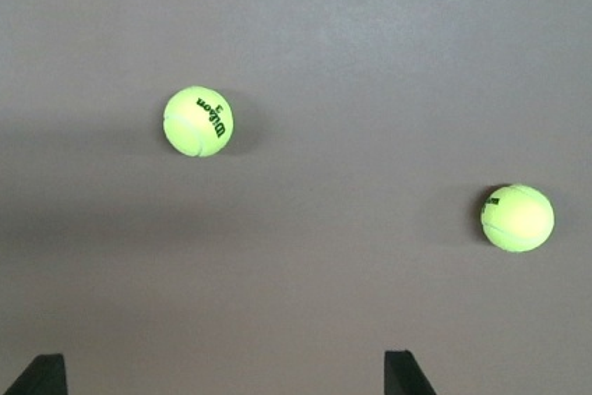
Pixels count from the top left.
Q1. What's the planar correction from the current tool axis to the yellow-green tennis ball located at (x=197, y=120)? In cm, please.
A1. Left: 4.5 centimeters, up: 6.2 centimeters

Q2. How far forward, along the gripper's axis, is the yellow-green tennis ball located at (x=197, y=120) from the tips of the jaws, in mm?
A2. 349 millimeters

